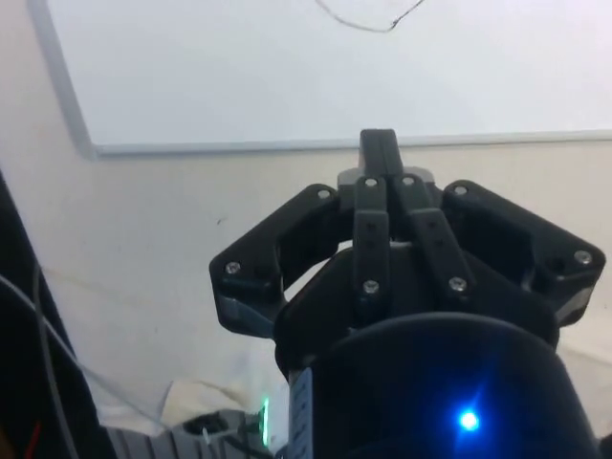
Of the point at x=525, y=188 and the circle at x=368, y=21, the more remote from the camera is the point at x=525, y=188.
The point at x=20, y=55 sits 21.0 inches from the camera.
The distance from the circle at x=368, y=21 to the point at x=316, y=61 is 2.3 inches.
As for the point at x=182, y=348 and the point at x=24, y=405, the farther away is the point at x=24, y=405.
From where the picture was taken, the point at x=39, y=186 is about 24.9 inches away.
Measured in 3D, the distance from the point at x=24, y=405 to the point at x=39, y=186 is 22.9 inches.
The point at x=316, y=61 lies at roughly 20.8 inches from the camera.
